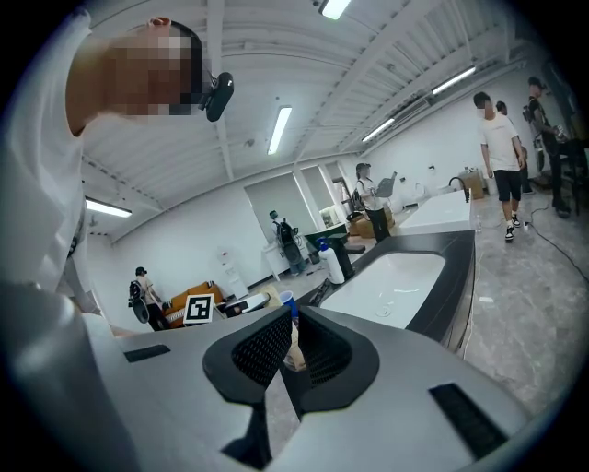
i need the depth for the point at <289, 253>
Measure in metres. 2.87 m
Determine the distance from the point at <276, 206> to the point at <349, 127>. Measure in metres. 2.93 m
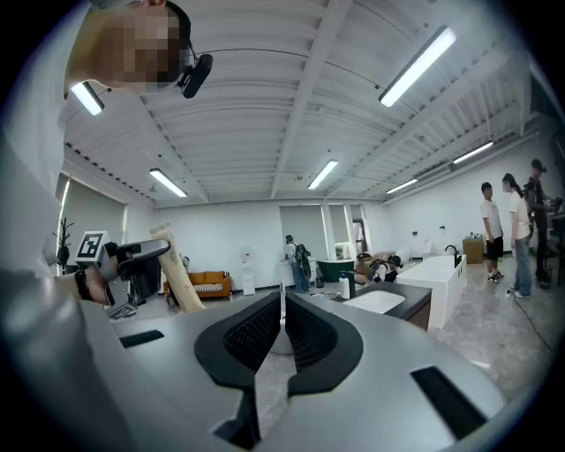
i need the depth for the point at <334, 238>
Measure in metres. 4.35 m
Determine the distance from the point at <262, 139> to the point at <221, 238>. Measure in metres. 2.85 m
